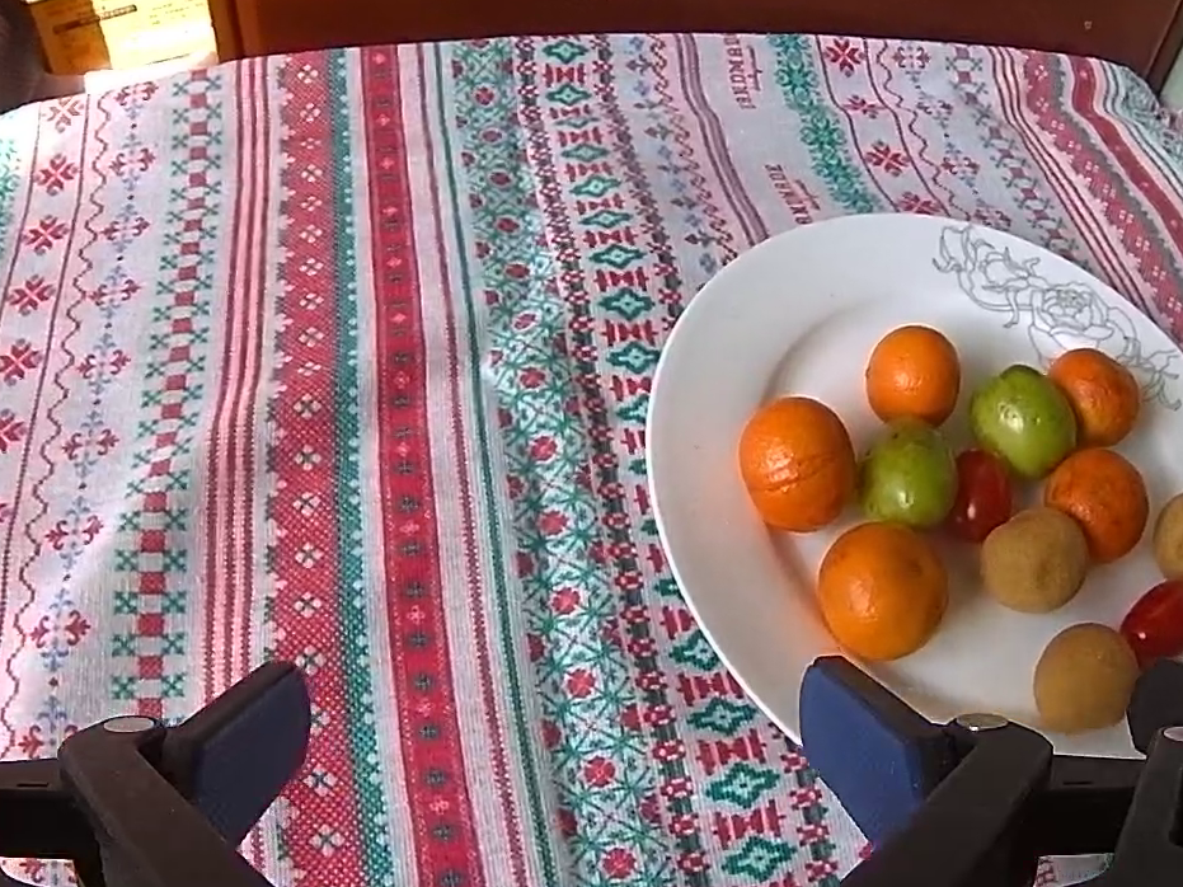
Grasp planning: width of the mandarin seen at (798, 467) (inches)? 1.1
What's nearer the camera in this picture, the plate or the kiwi seen at (1032, 558)? kiwi
How far apart are the plate seen at (792, 318) and the mandarin seen at (798, 467) in real space, point to point (inches)? 2.7
Looking at this photo, what's the depth of the mandarin seen at (798, 467) (inches)? 8.9
